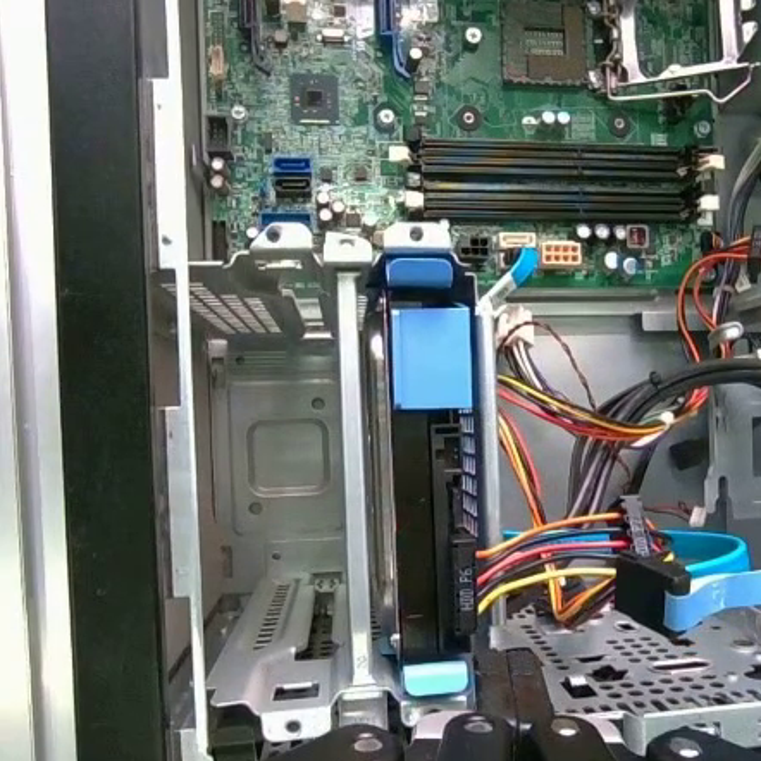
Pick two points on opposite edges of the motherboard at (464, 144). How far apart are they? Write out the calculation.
Actual size: about 24.7 cm
Edge pixels: (205, 144), (710, 144)
Apparent size = 710 - 205 = 505 px
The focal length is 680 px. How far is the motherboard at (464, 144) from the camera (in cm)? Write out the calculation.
Distance = focal length * actual size / apparent size = 680 * 24.7 / 505 = 33.3 cm
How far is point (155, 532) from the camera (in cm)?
15.4
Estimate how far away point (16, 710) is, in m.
0.313
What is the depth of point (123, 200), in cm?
15.3
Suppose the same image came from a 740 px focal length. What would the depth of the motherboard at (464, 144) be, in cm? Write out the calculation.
Distance = focal length * actual size / apparent size = 740 * 24.7 / 505 = 36.2 cm
